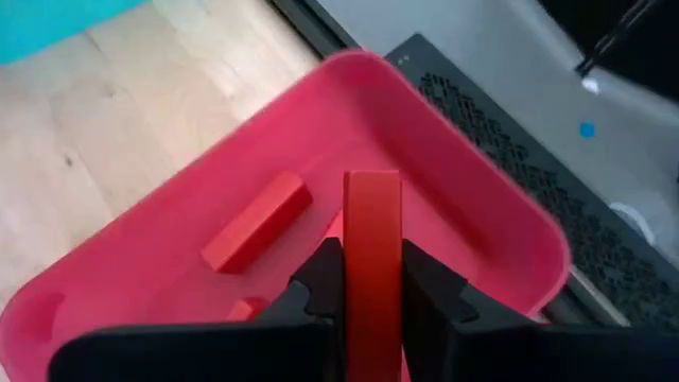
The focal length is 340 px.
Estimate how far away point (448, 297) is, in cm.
6.8
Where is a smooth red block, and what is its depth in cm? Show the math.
Pixel: (281, 202)
Edges: (214, 269), (303, 181)
Size in the image = √((303 − 214)² + (269 − 181)²) = 125 px
Real size ≈ 5.8 cm
Depth = focal length × real size / size in the image = 340 × 5.8 / 125 = 15.8 cm
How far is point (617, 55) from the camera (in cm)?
103.1
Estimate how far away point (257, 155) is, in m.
0.16
